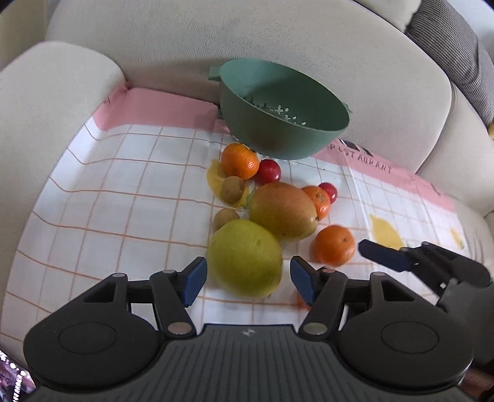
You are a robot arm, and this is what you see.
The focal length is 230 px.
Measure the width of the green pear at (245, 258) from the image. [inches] 2.5in or so.
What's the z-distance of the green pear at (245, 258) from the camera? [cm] It's roughly 17.2cm from the lens.
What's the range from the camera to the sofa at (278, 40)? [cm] Close to 31.2cm.
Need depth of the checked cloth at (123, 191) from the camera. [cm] The camera is 22.6cm from the checked cloth at (123, 191).
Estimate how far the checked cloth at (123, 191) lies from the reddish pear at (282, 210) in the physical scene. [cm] About 17.1cm.
